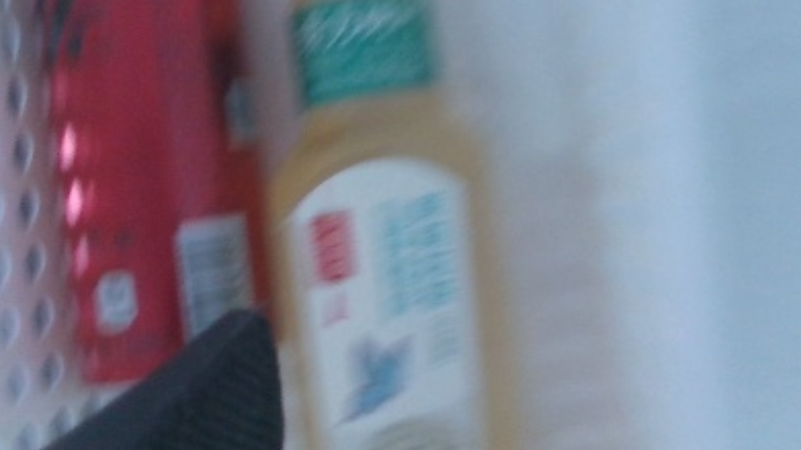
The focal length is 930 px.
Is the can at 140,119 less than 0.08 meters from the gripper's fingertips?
No
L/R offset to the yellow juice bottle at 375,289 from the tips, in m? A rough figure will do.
Left: 0.04 meters
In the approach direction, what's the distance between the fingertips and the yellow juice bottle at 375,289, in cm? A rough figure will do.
~10 centimeters
